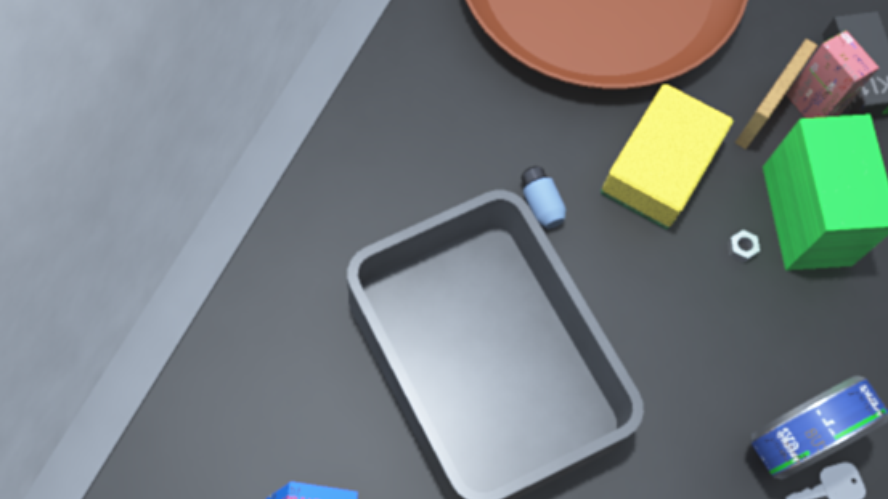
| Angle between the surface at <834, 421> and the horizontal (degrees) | 12 |
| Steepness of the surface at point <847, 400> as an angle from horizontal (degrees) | 9 |
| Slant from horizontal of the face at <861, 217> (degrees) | 0 |
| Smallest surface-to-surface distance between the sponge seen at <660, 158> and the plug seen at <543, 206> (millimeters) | 35 |
